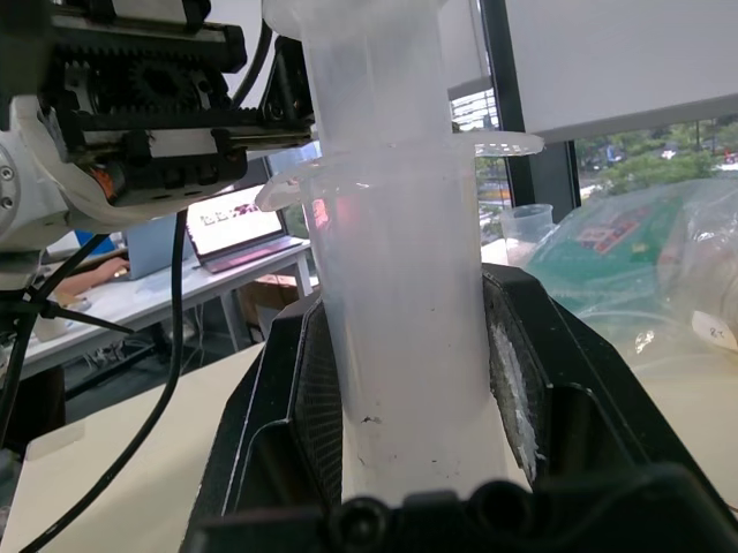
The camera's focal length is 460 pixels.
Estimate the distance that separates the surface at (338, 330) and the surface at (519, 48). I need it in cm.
around 92 centimeters

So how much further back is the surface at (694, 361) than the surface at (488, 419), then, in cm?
around 28 centimeters

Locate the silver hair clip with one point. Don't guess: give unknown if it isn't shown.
unknown

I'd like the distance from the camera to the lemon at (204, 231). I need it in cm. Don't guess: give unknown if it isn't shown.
unknown

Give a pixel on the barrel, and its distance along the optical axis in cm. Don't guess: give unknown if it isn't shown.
(397, 323), 8 centimeters

